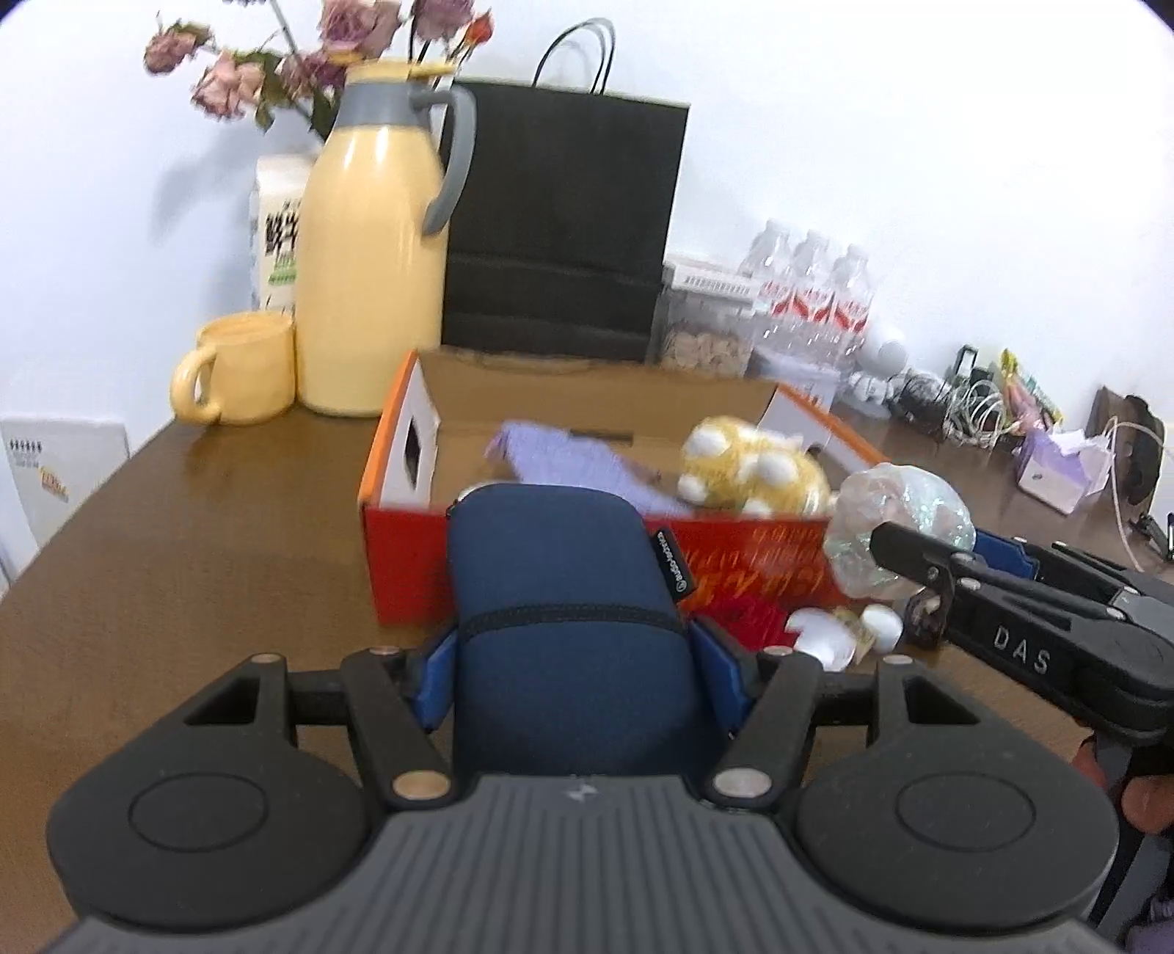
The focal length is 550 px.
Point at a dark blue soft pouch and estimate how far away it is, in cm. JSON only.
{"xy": [577, 674], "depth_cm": 11.9}
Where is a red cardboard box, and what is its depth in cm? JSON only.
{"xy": [450, 402], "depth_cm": 43.3}
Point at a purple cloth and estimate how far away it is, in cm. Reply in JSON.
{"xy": [540, 455], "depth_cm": 36.1}
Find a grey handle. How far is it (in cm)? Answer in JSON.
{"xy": [458, 100], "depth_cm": 33.5}
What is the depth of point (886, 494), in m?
0.209
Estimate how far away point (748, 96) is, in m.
0.548
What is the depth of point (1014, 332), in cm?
72.8
